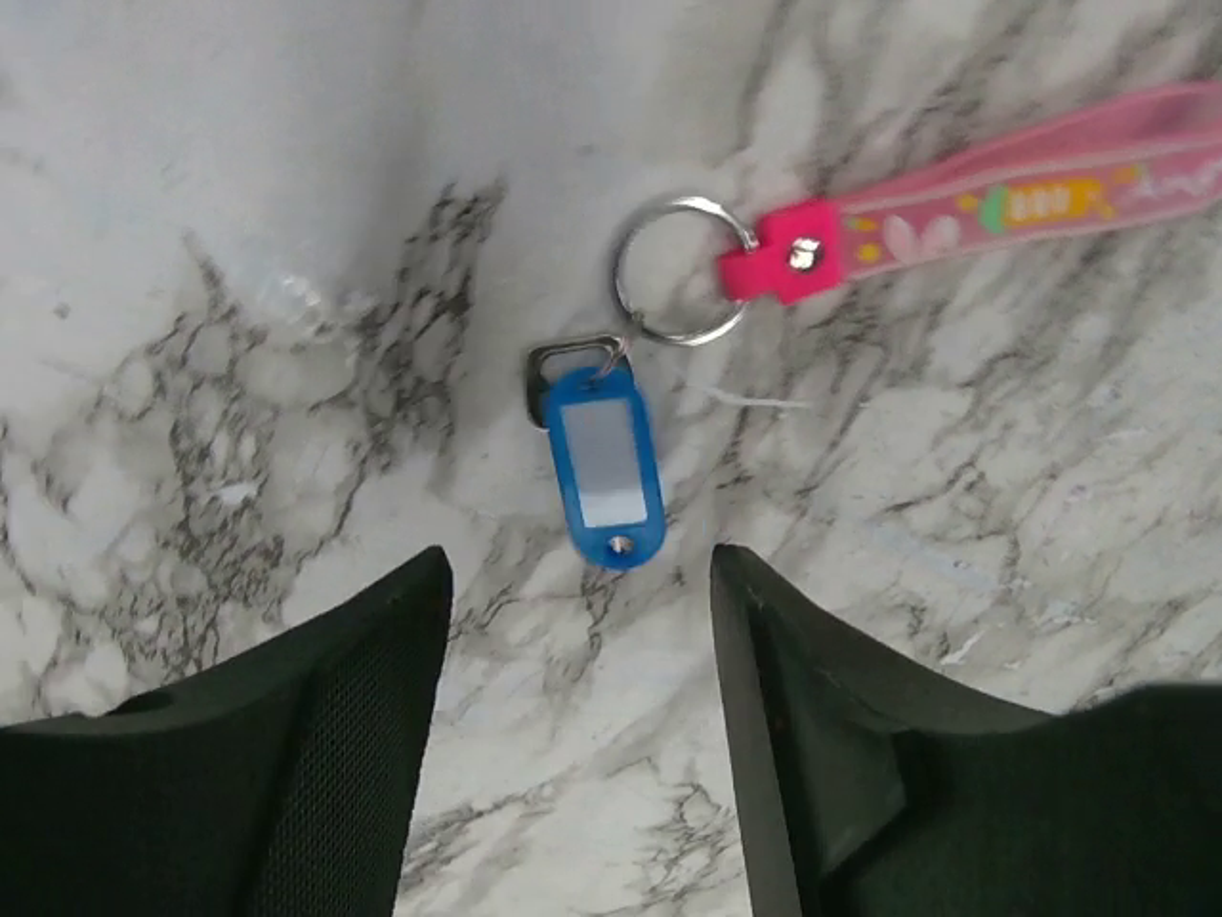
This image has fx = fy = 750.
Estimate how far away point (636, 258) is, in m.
0.152
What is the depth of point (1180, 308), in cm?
18.2
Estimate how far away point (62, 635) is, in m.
0.184
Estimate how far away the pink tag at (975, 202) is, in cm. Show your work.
Physical size ≈ 2.2 cm
Opposite edges: (964, 151), (986, 250)
Size in pixels = √((986 − 964)² + (250 − 151)²) = 101 px
Distance = focal length × physical size ÷ size in pixels = 750 × 2.2 ÷ 101 = 16.3 cm
